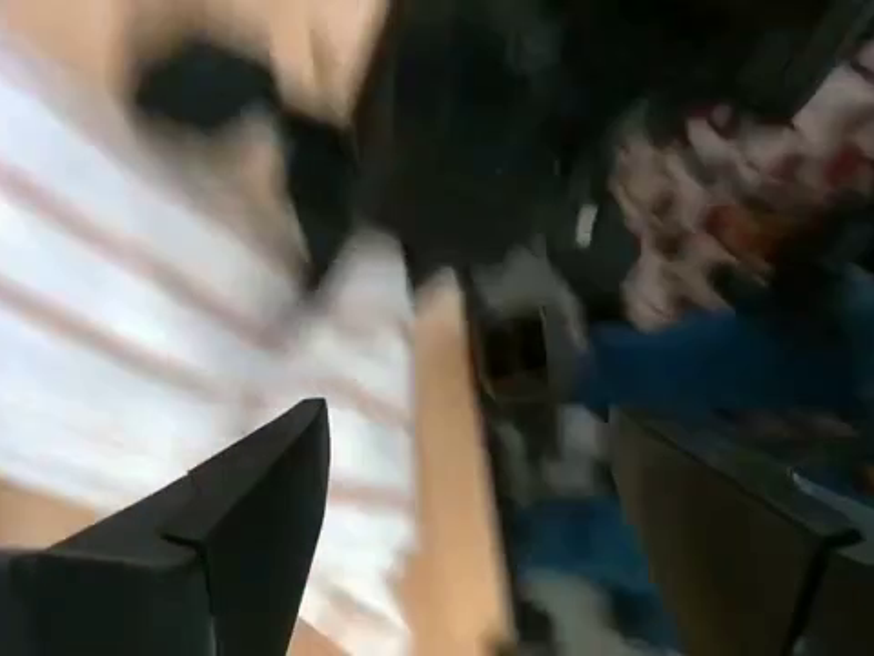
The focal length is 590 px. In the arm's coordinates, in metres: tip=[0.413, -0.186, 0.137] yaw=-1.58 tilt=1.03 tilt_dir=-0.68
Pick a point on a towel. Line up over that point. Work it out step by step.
Towel: pixel (13, 312)
Going straight down, the gripper lands at: (155, 499)
Error right in the picture ≈ -0.055 m
Error up in the picture ≈ 0.051 m
Picture right, in the arm's axes = (cos(yaw), sin(yaw)) = (cos(-1.58), sin(-1.58)) = (-0.009, -1.000)
Picture up, in the arm's axes = (-sin(yaw), cos(yaw)) = (1.000, -0.009)
Move = error right × picture right + error up × picture up = -0.055 × (-0.009, -1.000) + 0.051 × (1.000, -0.009) = (0.051, 0.055) m
Goal = tip + move = (0.413, -0.186) + (0.051, 0.055) = (0.464, -0.131) m
Length of the move = √(0.051² + 0.055²) = 0.075 m
Lined up to begin with (within 0.02 m)? 0.075 ≥ 0.02, so no
